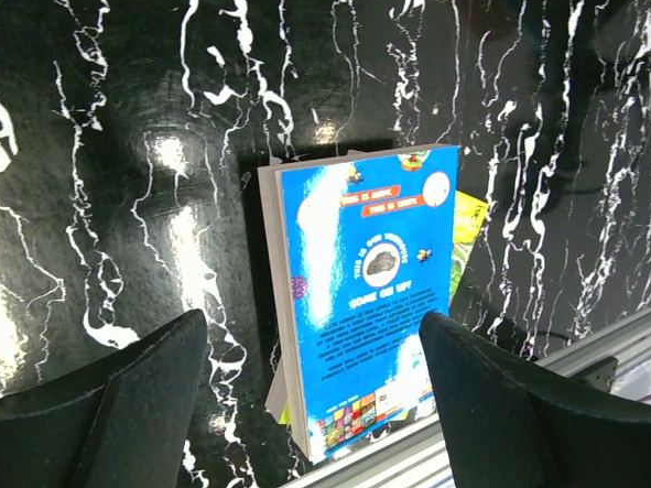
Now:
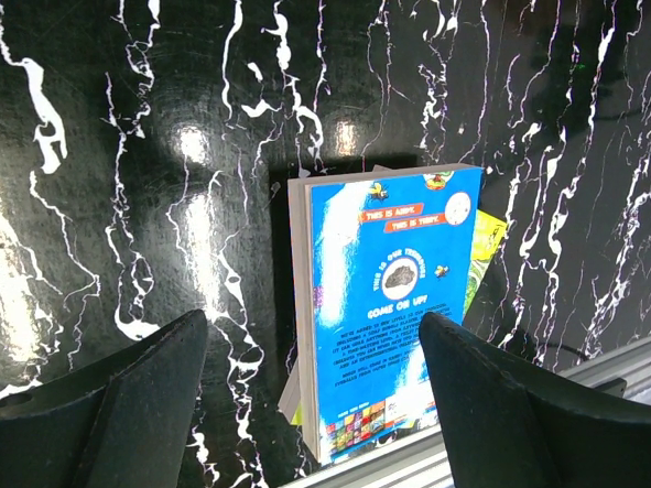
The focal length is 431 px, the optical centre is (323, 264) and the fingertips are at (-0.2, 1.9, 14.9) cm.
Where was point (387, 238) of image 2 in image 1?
[365, 223]
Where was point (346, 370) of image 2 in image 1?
[332, 363]
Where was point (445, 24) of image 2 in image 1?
[412, 1]
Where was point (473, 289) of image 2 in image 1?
[458, 273]
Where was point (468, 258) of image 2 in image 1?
[451, 241]
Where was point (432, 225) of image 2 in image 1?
[411, 207]
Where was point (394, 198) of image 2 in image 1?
[370, 181]
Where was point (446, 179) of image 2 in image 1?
[422, 158]
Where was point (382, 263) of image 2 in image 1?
[361, 249]
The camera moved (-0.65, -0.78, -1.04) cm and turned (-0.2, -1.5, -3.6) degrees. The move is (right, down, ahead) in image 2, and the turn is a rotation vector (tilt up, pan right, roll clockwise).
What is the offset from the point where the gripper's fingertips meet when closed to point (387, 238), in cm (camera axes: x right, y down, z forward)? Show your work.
In image 1: (365, 223)
Lens distortion: small
Corrected for the turn = (365, 223) rotated by (0.2, 1.5, 3.6) degrees = (379, 224)
Parallax in y = 224 - 238 = -14 px
Pixels from centre = 224 - 264 = -40 px
Depth = (focal length * move down - pixels from centre * move ahead) / parallax = (431 * (-0.78) - (-40) * (-1.04)) / (-14) = (-336.18 - 41.6) / (-14) = -377.78 / (-14) = 27.0 cm
Right of the camera = (x - centre x) * depth / focal length = (387 - 323) * 27.0 / 431 = 4.0 cm
Down from the camera = (y - centre y) * depth / focal length = (238 - 264) * 27.0 / 431 = -1.6 cm
Offset = (right, down, depth) - fingertips = (4.0, -1.6, 27.0) - (-0.2, 1.9, 14.9) = (4.2, -3.5, 12.1) cm
If I closed now, would that point be between the fingertips? no
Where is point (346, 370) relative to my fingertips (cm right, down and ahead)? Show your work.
In image 1: (332, 363)
Lens distortion: small
Corrected for the turn = (332, 363) rotated by (0.2, 1.5, 3.6) degrees = (337, 362)
Parallax in x = 337 - 346 = -9 px, too small to triangulate
Estimated depth ≈ 28.9 cm
Right of the camera = (x - centre x) * depth / focal length = (346 - 323) * 28.9 / 431 = 1.5 cm
Down from the camera = (y - centre y) * depth / focal length = (370 - 264) * 28.9 / 431 = 7.1 cm
Offset = (right, down, depth) - fingertips = (1.5, 7.1, 28.9) - (-0.2, 1.9, 14.9) = (1.7, 5.2, 14.0) cm
If I closed now, would that point be between the fingertips? no
